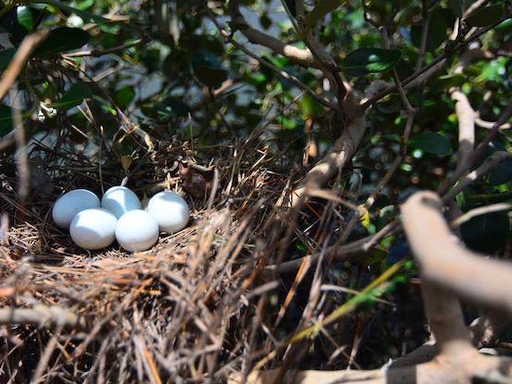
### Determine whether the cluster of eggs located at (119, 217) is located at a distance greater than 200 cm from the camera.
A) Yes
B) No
B

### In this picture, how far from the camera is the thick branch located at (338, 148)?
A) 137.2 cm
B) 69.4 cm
B

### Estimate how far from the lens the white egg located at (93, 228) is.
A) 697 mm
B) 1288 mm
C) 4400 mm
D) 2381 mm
A

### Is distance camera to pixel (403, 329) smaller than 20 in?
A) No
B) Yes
A

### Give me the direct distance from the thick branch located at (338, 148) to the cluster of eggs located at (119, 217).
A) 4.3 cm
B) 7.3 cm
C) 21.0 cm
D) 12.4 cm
C

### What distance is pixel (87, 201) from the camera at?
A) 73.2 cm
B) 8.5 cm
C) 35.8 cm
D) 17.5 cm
A

